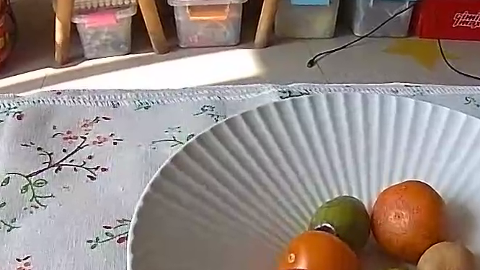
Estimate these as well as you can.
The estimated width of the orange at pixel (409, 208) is 3.5cm.
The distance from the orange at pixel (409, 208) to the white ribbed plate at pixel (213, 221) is 8.6cm.
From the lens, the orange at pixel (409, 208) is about 23.3cm away.
